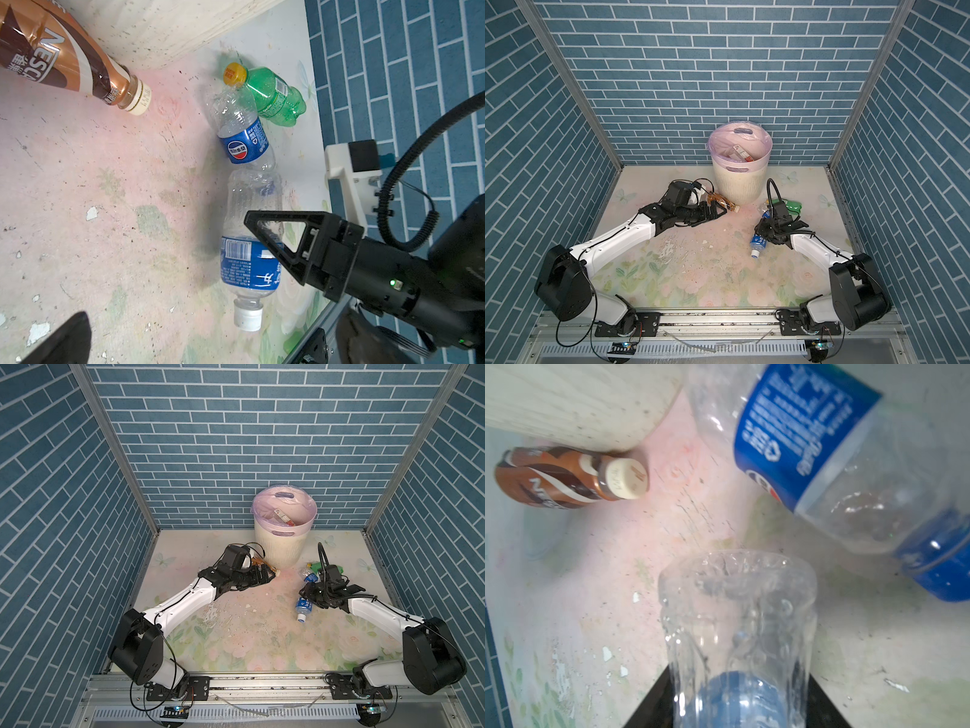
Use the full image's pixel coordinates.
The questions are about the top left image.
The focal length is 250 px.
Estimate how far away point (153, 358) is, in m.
0.27
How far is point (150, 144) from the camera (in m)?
0.28
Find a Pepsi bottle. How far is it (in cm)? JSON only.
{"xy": [245, 140], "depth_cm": 32.5}
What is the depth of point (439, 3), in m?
0.48
